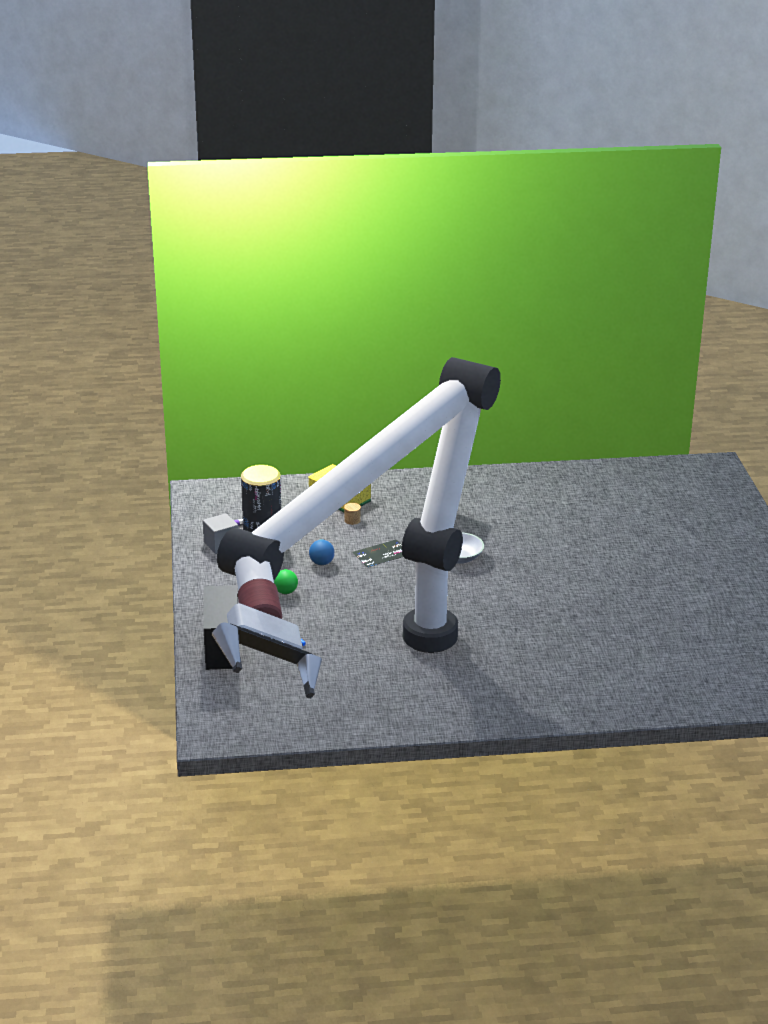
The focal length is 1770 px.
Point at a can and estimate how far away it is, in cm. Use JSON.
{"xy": [260, 495], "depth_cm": 293.7}
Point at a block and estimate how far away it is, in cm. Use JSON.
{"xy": [214, 616], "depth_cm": 266.6}
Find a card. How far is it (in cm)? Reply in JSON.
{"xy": [380, 553], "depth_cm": 296.7}
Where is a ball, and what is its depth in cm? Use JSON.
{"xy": [286, 582], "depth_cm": 283.4}
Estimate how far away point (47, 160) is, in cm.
714.6
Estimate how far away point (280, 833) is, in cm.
361.8
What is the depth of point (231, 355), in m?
3.406
